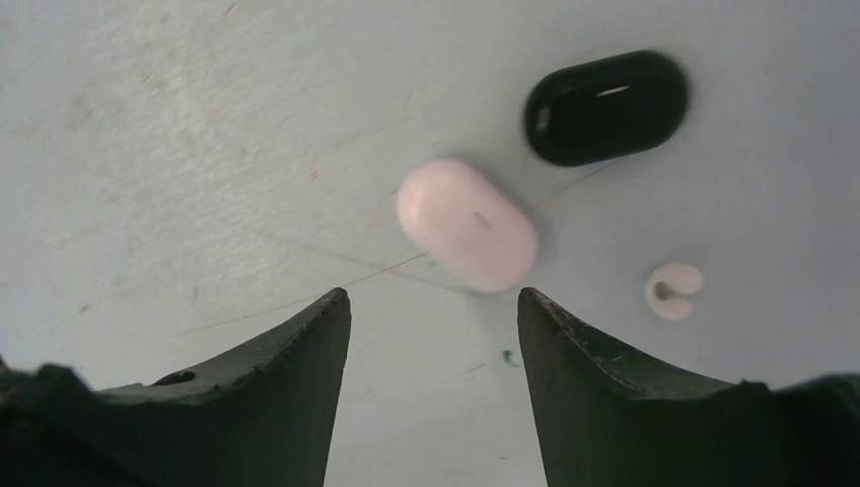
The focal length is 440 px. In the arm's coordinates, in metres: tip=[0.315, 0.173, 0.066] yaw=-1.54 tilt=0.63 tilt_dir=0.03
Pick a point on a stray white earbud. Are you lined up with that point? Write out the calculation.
Stray white earbud: pixel (675, 281)
Spot straight below the gripper: (432, 259)
Gap right in the picture: about 0.117 m
Gap up in the picture: about -0.017 m
Picture right, in the arm's axes = (cos(yaw), sin(yaw)) = (cos(-1.54), sin(-1.54)) = (0.031, -1.000)
Picture up, in the arm's axes = (-sin(yaw), cos(yaw)) = (1.000, 0.031)
Move = gap right * picture right + gap up * picture up = 0.117 * (0.031, -1.000) + (-0.017) * (1.000, 0.031) = (-0.013, -0.118) m
New position = tip + move = (0.315, 0.173) + (-0.013, -0.118) = (0.302, 0.055) m
Length of the move = sqrt((-0.013)^2 + (-0.118)^2) = 0.119 m
Lined up (within 0.02 m)? 0.119 >= 0.02, so no
